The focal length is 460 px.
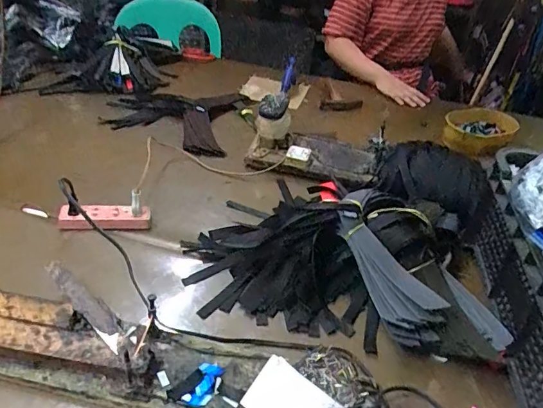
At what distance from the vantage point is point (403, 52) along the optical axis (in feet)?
5.19

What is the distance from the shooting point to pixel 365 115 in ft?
4.21

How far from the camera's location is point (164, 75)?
1.48 metres

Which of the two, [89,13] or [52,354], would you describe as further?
[89,13]

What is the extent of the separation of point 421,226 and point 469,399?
0.795 feet

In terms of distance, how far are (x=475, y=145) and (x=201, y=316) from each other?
834 millimetres

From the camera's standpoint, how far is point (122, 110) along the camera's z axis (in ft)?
3.88

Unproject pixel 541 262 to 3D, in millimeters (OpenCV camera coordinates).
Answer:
(333, 72, 568)

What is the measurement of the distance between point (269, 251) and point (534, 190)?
1.286ft

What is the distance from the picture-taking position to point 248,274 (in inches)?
28.69

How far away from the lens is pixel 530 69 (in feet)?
5.51

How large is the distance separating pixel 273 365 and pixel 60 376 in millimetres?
271

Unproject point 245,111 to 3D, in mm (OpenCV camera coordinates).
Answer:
(-67, -242, 1200)

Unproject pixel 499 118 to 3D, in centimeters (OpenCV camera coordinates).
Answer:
(62.3, -23.2, 125.5)

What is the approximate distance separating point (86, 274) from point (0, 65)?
0.68m

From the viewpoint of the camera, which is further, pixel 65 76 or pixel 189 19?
pixel 189 19

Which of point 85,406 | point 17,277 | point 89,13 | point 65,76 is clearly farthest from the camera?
point 89,13

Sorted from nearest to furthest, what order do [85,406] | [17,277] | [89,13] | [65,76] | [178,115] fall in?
1. [85,406]
2. [17,277]
3. [178,115]
4. [65,76]
5. [89,13]

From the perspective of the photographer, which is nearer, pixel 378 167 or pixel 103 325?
pixel 103 325

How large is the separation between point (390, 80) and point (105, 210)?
1.07 m

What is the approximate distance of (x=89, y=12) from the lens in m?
1.67

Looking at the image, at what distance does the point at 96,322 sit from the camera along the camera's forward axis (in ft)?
1.94

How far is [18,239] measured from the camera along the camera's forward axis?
0.80m
